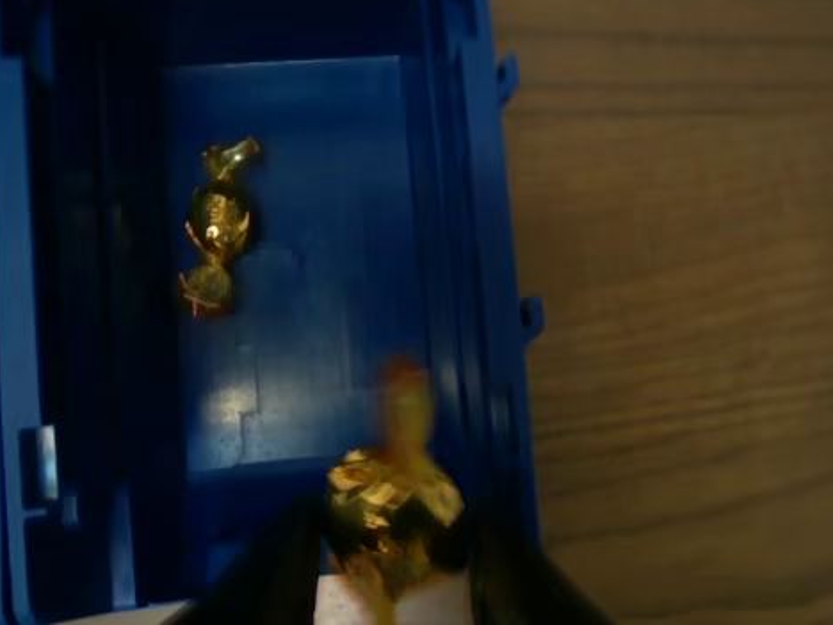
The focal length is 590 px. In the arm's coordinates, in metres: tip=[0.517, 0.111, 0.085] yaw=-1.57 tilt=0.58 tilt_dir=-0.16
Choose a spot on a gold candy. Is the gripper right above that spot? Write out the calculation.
Gold candy: pixel (218, 225)
Where the gripper would land: (404, 488)
Gap right in the picture: about -0.051 m
Gap up in the picture: about 0.061 m
Picture right, in the arm's axes = (cos(yaw), sin(yaw)) = (cos(-1.57), sin(-1.57)) = (0.001, -1.000)
Picture up, in the arm's axes = (-sin(yaw), cos(yaw)) = (1.000, 0.001)
Move = gap right * picture right + gap up * picture up = -0.051 * (0.001, -1.000) + 0.061 * (1.000, 0.001) = (0.061, 0.051) m
Goal = tip + move = (0.517, 0.111) + (0.061, 0.051) = (0.578, 0.162) m
Length of the move = sqrt(0.061^2 + 0.051^2) = 0.080 m
Lined up (within 0.02 m)? 0.080 >= 0.02, so no
